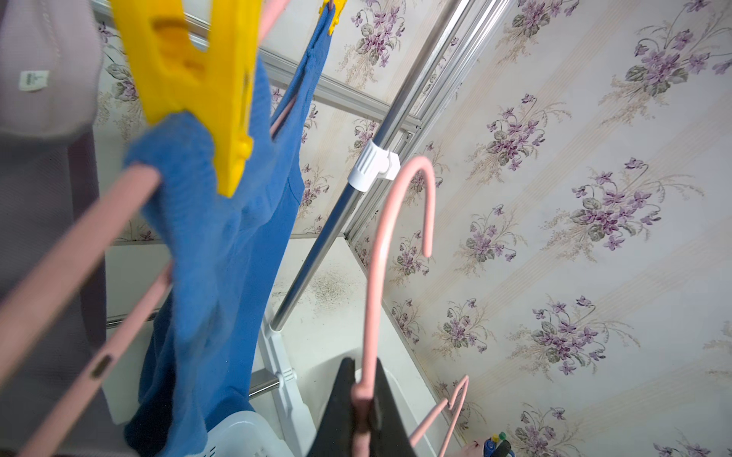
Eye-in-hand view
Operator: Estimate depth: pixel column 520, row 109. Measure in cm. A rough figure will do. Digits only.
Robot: 54
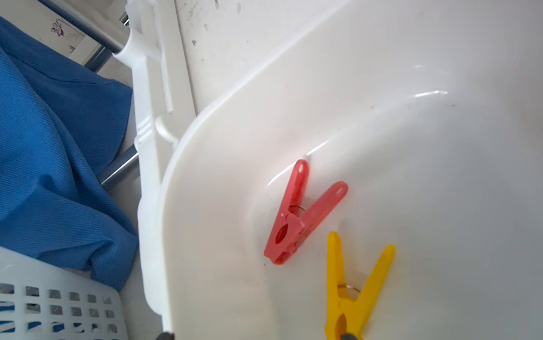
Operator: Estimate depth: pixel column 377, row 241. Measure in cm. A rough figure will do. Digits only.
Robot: 14
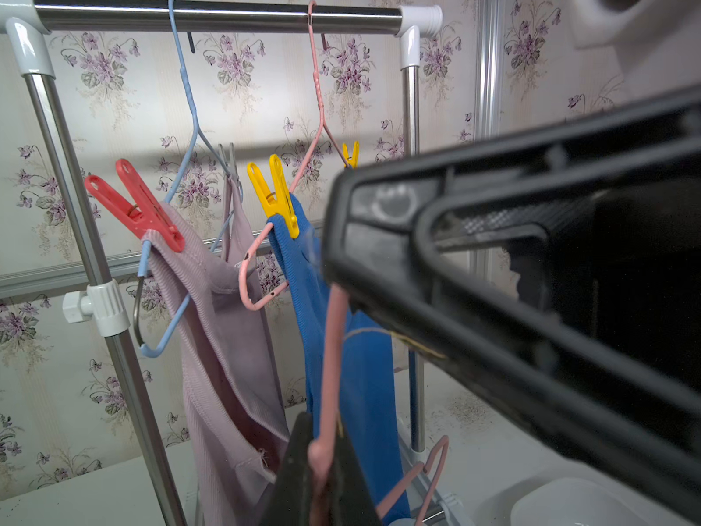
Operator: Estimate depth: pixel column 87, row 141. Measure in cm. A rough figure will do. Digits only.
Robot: 45
